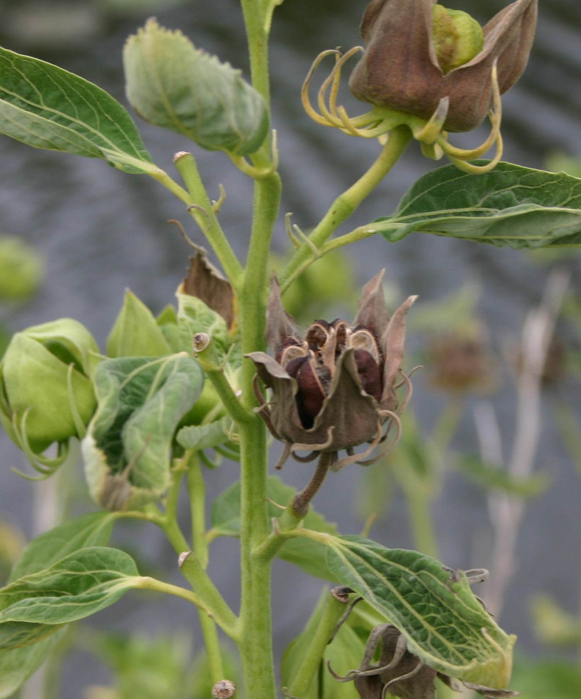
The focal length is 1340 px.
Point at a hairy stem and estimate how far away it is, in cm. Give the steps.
Pixel: (347, 204)
Opposite edges: (280, 287), (409, 130)
Span in the image = √((409 - 280)² + (287 - 130)²) = 203 px
Real span ≈ 4.0 cm
Distance = focal length · real span / span in the image = 1340 · 4.0 / 203 = 26.4 cm
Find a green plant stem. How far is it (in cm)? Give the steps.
Pixel: (203, 558)
Opposite edges: (192, 451), (215, 682)
Span in the image = √((215 - 192)² + (682 - 451)²) = 232 px
Real span ≈ 5.4 cm
Distance = focal length · real span / span in the image = 1340 · 5.4 / 232 = 31.2 cm
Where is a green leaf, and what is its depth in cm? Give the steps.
Pixel: (427, 609)
Opposite edges: (328, 537), (509, 674)
Span in the image = √((509 - 328)² + (674 - 537)²) = 227 px
Real span ≈ 4.3 cm
Distance = focal length · real span / span in the image = 1340 · 4.3 / 227 = 25.4 cm
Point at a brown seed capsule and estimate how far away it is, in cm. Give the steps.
Pixel: (333, 377)
Opposite edges: (279, 466), (382, 272)
Span in the image = √((382 - 279)² + (466 - 272)²) = 220 px
Real span ≈ 4.0 cm
Distance = focal length · real span / span in the image = 1340 · 4.0 / 220 = 24.4 cm
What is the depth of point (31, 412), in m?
0.31
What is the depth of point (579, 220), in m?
0.26
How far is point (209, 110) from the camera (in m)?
0.23
